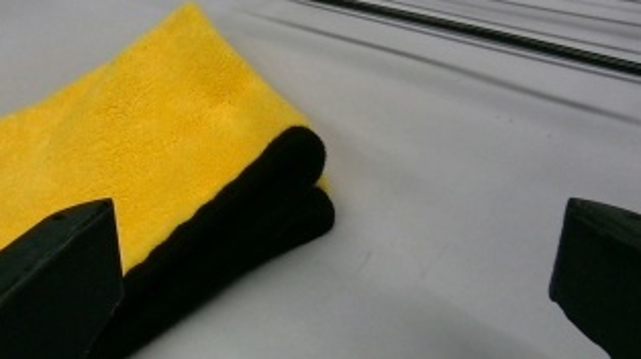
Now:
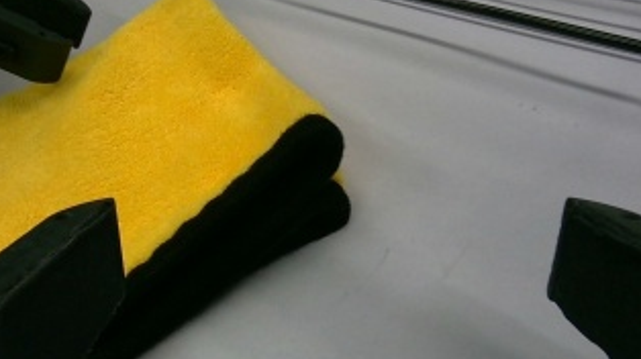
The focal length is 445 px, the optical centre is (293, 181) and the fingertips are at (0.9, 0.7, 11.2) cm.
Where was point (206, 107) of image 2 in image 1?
[203, 121]
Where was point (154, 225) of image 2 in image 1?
[151, 229]
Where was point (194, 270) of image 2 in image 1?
[188, 270]
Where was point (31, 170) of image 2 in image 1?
[40, 179]
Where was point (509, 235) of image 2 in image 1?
[485, 239]
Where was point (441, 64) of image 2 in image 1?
[425, 79]
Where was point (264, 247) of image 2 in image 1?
[253, 249]
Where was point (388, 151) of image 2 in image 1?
[372, 161]
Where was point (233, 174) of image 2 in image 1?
[224, 181]
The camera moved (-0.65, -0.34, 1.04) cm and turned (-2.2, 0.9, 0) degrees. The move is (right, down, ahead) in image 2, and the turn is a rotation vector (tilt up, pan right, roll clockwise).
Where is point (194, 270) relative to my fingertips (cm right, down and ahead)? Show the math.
Match in image 1: (188, 270)
Lens distortion: small
With the camera's turn undone = (188, 270) rotated by (2.2, -0.9, 0) degrees = (181, 253)
Disparity in y = 253 - 270 = -17 px
Pixels from centre = 253 - 181 = 72 px
Depth = (focal length · move down - pixels from centre · move ahead) / disparity = (445 · (-0.34) - 72 · 1.04) / (-17) = (-151.3 - 74.88) / (-17) = -226.18 / (-17) = 13.3 cm
Right of the camera = (x - centre x) · depth / focal length = (194 - 293) · 13.3 / 445 = -3.0 cm
Down from the camera = (y - centre y) · depth / focal length = (270 - 181) · 13.3 / 445 = 2.7 cm
Offset = (right, down, depth) - fingertips = (-3.0, 2.7, 13.3) - (0.9, 0.7, 11.2) = (-3.9, 2.0, 2.1) cm
If I closed now, would that point be between the fingertips? no
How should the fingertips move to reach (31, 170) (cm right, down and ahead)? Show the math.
Match in image 1: (40, 179)
Lens distortion: small
With the camera's turn undone = (40, 179) rotated by (2.2, -0.9, 0) degrees = (30, 162)
Disparity in y = 162 - 170 = -8 px, too small to triangulate
Depth ≈ 17.9 cm
Right of the camera = (x - centre x) · depth / focal length = (31 - 293) · 17.9 / 445 = -10.5 cm
Down from the camera = (y - centre y) · depth / focal length = (170 - 181) · 17.9 / 445 = -0.4 cm
Offset = (right, down, depth) - fingertips = (-10.5, -0.4, 17.9) - (0.9, 0.7, 11.2) = (-11.4, -1.1, 6.7) cm
If I closed now, would that point be between the fingertips? no
